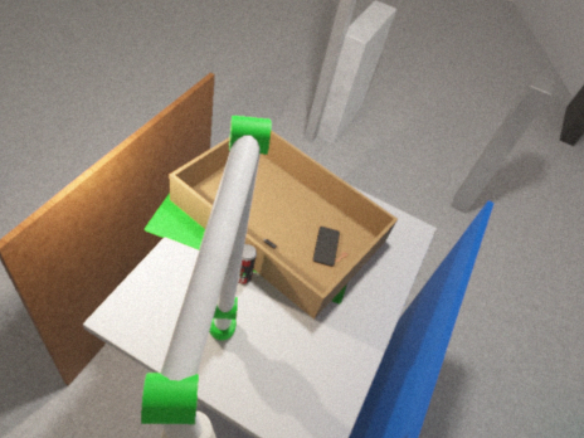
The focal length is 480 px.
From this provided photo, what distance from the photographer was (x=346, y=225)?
1.607 metres

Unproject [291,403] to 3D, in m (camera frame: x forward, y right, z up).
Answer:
(1.214, -0.002, -0.464)

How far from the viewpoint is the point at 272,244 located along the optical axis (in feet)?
4.902

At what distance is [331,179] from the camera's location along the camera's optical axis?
158.9 cm

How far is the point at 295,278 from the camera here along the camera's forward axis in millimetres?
1315

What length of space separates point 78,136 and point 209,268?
236.7 cm

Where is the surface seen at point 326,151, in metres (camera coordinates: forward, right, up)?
(2.949, 0.212, 0.415)

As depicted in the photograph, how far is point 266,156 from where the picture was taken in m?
1.744

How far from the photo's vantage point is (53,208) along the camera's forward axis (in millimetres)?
1247

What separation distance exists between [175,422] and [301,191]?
1172 mm

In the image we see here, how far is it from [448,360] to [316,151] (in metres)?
1.400

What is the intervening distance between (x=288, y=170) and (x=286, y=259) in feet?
1.232

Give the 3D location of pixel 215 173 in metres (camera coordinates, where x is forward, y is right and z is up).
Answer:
(1.651, -0.263, 0.160)

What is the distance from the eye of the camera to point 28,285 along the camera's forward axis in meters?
1.307

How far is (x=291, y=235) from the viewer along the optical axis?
5.049ft

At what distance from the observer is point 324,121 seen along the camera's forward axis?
9.533 ft

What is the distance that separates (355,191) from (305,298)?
410 mm
